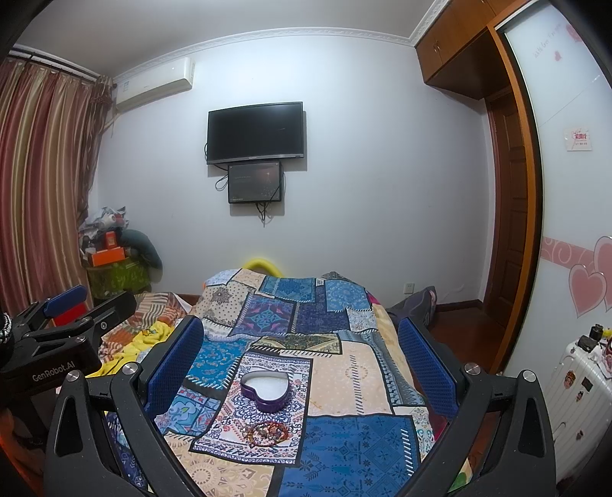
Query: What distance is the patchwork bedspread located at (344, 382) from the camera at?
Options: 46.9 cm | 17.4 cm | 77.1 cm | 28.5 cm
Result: 46.9 cm
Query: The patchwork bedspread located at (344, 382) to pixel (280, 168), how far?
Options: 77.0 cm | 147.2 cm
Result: 147.2 cm
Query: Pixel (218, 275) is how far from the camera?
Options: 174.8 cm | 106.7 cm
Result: 106.7 cm
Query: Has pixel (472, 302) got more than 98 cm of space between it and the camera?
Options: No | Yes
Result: Yes
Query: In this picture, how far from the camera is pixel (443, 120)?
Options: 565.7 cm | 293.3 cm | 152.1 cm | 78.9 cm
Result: 152.1 cm
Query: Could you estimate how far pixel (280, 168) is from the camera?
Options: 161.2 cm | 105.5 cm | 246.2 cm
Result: 161.2 cm
